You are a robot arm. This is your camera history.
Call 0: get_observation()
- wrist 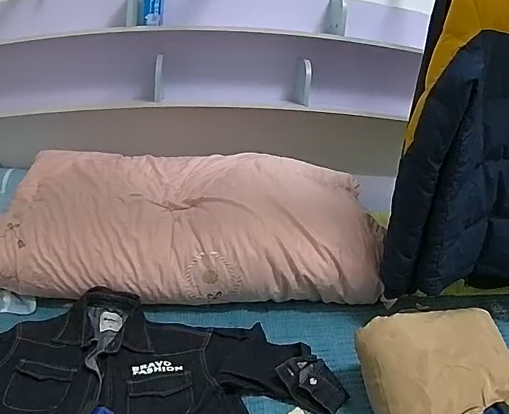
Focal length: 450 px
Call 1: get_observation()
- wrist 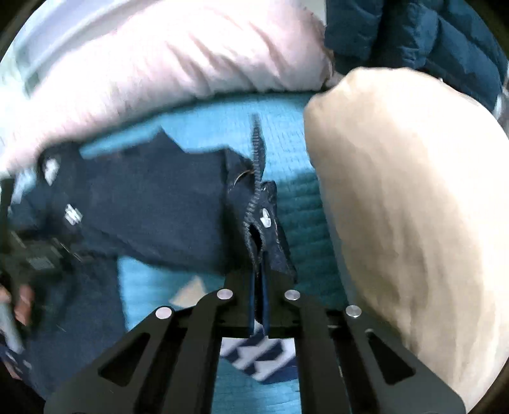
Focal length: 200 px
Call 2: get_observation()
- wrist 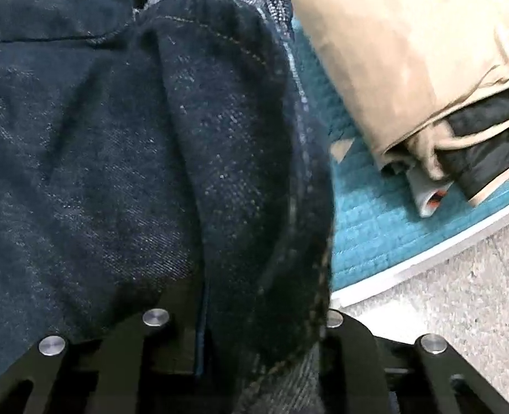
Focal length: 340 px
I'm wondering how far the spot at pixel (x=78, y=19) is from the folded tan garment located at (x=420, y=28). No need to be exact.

0.3 m

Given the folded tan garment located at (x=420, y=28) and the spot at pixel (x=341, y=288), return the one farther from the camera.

The spot at pixel (x=341, y=288)

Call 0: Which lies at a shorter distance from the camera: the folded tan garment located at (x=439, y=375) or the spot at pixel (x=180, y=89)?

The folded tan garment located at (x=439, y=375)

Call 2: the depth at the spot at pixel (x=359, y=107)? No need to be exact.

0.3 m

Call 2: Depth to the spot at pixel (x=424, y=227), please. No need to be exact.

0.3 m

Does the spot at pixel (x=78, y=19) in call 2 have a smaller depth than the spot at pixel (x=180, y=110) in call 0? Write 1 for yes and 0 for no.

1

